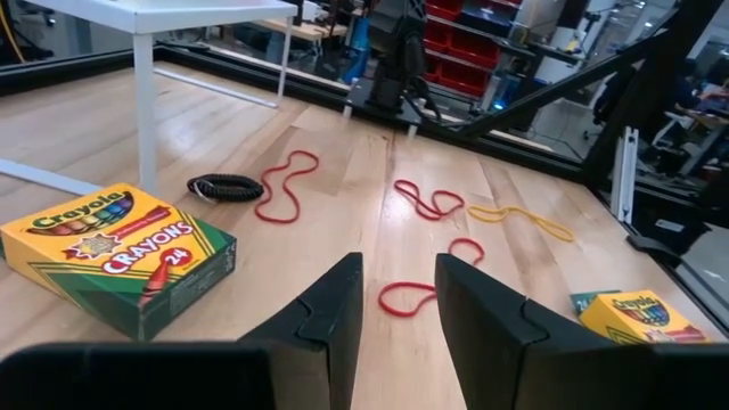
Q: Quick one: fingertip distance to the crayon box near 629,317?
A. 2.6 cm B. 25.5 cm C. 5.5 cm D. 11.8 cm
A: B
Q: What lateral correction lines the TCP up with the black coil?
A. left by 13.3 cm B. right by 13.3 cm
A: A
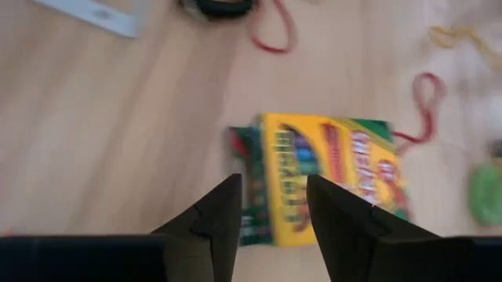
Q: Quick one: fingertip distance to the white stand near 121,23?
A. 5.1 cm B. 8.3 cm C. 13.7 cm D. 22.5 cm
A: C
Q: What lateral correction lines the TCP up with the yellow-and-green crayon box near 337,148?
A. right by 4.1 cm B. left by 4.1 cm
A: A
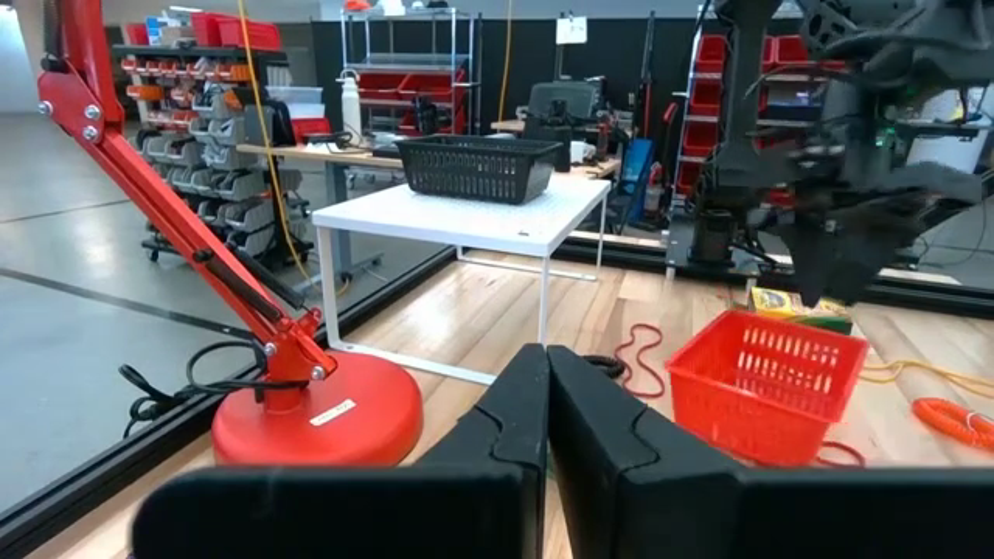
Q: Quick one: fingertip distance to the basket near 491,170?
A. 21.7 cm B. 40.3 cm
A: B
